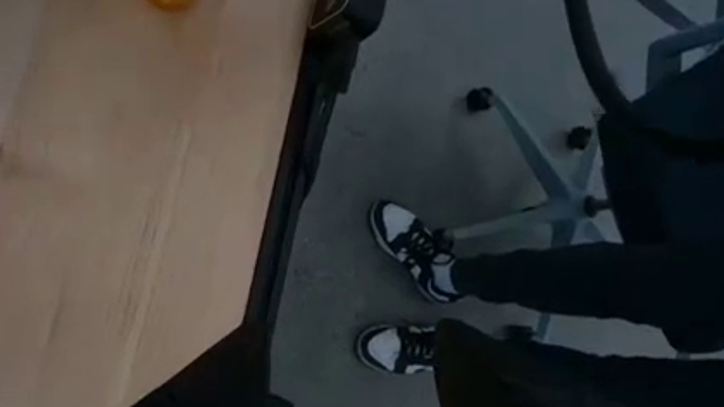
The range from the camera to the surface at (426, 169) is 1.42 meters.
The range from the camera to the surface at (454, 118) is 1.48 meters.
The range from the camera to the surface at (535, 337) is 1.47 meters.
The range from the camera to the surface at (43, 262) is 0.28 meters.
The range from the camera to the surface at (399, 21) is 1.42 meters.
The range from the camera to the surface at (52, 321) is 0.28 meters.
The surface at (414, 295) sits 1.38 meters from the camera.
The surface at (535, 337) and the surface at (414, 295) sit about 0.35 meters from each other.
